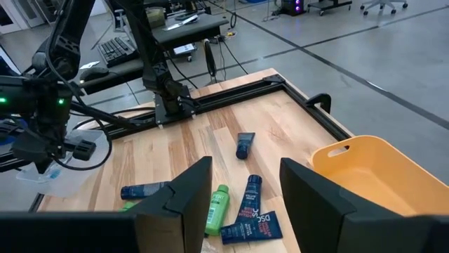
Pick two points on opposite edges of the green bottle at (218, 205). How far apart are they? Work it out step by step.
True size: about 9.9 cm
Endpoints: (213, 235), (223, 184)
Apparent size = sqrt((223 - 213)^2 + (235 - 184)^2) = 52 px
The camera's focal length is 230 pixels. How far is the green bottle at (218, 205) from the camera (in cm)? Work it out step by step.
Depth = focal length * true size / apparent size = 230 * 9.9 / 52 = 43.8 cm
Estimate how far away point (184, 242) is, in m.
0.062
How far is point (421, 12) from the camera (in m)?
3.675
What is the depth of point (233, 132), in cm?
63.8
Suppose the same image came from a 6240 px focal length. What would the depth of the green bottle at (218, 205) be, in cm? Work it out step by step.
Depth = focal length * true size / apparent size = 6240 * 9.9 / 52 = 1188.0 cm
